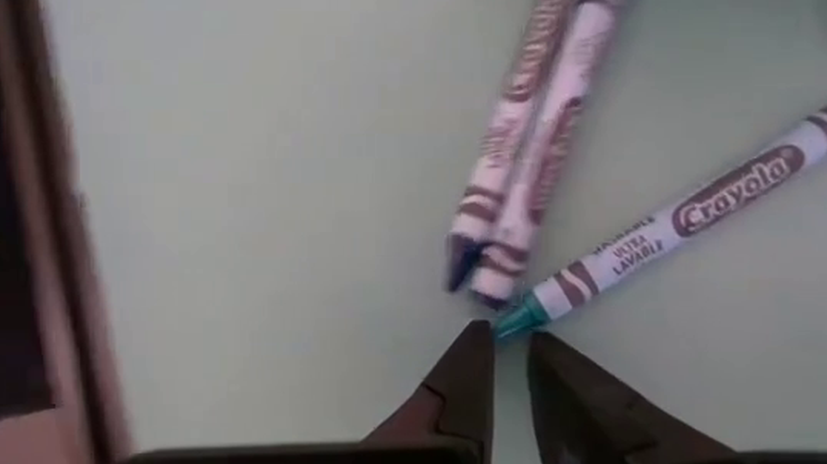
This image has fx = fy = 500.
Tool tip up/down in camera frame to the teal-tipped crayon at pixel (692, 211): up
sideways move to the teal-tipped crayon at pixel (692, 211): right by 3.3 centimeters
